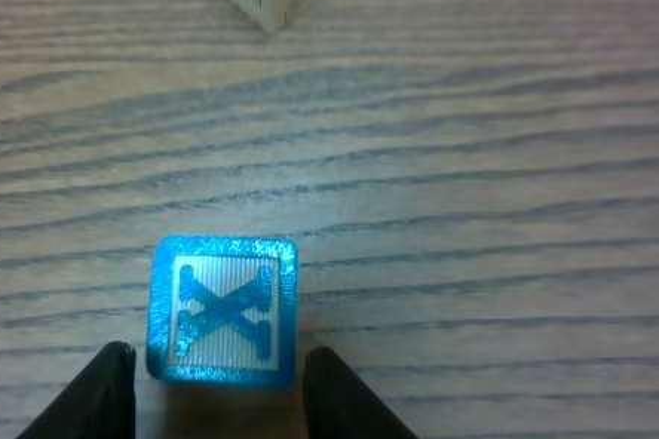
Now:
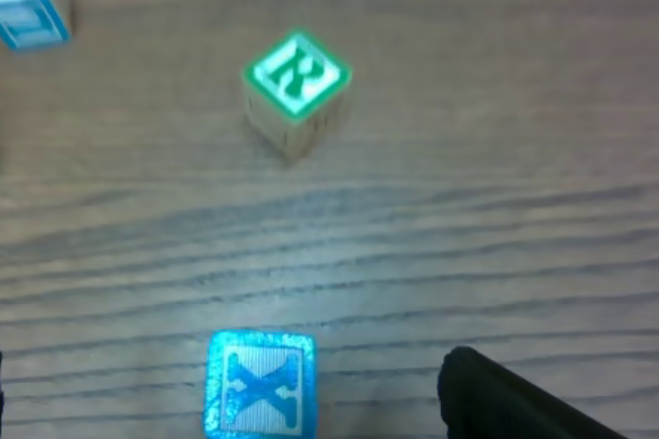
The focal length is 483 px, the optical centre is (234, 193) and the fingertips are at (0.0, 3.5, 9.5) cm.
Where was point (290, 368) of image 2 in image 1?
[262, 284]
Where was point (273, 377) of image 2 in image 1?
[240, 296]
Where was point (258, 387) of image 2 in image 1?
[220, 309]
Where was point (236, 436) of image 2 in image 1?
[190, 372]
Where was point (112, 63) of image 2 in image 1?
out of view
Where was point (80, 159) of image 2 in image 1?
out of view
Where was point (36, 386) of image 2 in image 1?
out of view
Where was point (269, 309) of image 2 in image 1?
[240, 216]
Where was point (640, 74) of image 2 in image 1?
out of view
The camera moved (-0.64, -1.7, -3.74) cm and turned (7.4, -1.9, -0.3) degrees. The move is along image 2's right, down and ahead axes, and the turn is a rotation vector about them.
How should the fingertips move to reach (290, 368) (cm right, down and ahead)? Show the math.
Match in image 1: (262, 284)
Lens distortion: small
With the camera's turn undone = (262, 284) rotated by (-7.4, 1.9, 0.3) degrees = (279, 351)
Parallax in y = 351 - 368 = -17 px
Pixels from centre = 351 - 193 = 158 px
Depth = (focal length * move down - pixels from centre * move ahead) / parallax = (483 * (-1.7) - 158 * (-3.74)) / (-17) = (-821.1 - (-590.92)) / (-17) = -230.18 / (-17) = 13.5 cm
Right of the camera = (x - centre x) * depth / focal length = (290 - 234) * 13.5 / 483 = 1.6 cm
Down from the camera = (y - centre y) * depth / focal length = (368 - 193) * 13.5 / 483 = 4.9 cm
Offset = (right, down, depth) - fingertips = (1.6, 4.9, 13.5) - (0.0, 3.5, 9.5) = (1.6, 1.4, 4.0) cm
Between the fingers? no
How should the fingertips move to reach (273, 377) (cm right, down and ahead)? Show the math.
Match in image 1: (240, 296)
Lens distortion: small
With the camera's turn undone = (240, 296) rotated by (-7.4, 1.9, 0.3) degrees = (256, 364)
Parallax in x = 256 - 273 = -17 px
Pixels from centre = 256 - 234 = 22 px
Depth = (focal length * move right - pixels from centre * move ahead) / parallax = (483 * (-0.64) - 22 * (-3.74)) / (-17) = (-309.12 - (-82.28)) / (-17) = -226.84 / (-17) = 13.3 cm
Right of the camera = (x - centre x) * depth / focal length = (273 - 234) * 13.3 / 483 = 1.1 cm
Down from the camera = (y - centre y) * depth / focal length = (377 - 193) * 13.3 / 483 = 5.1 cm
Offset = (right, down, depth) - fingertips = (1.1, 5.1, 13.3) - (0.0, 3.5, 9.5) = (1.1, 1.6, 3.8) cm
Between the fingers? no
